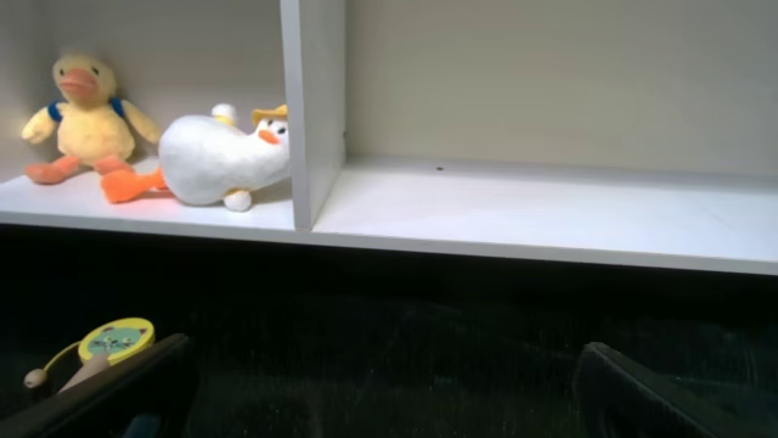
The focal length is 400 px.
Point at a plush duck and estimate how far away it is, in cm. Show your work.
Pixel: (220, 162)
Opposite edges: (195, 116), (195, 205)
Span in the image = 205 - 116 = 89 px
True span ≈ 7.3 cm
Distance = focal length · true span / span in the image = 400 · 7.3 / 89 = 32.8 cm
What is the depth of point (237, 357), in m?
0.312
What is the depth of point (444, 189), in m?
0.386
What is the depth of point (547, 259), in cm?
30.8
